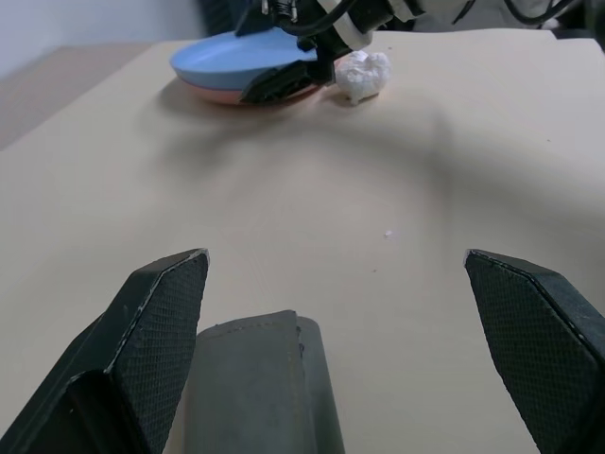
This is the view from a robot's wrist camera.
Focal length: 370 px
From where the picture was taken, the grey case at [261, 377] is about 148 millimetres away.
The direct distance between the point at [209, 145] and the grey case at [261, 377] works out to 254 millimetres.
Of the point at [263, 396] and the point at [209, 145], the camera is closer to the point at [263, 396].
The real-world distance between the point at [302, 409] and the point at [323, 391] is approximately 13 millimetres.
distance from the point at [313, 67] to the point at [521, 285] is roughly 293 millimetres
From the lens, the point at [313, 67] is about 324 millimetres away.
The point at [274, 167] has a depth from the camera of 311 millimetres.
